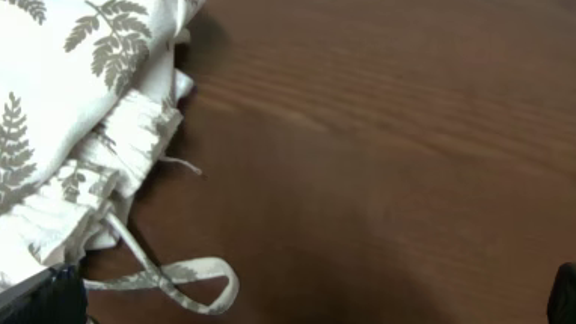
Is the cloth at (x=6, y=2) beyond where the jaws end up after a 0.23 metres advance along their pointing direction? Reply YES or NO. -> NO
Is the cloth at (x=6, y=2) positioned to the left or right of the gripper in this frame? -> left
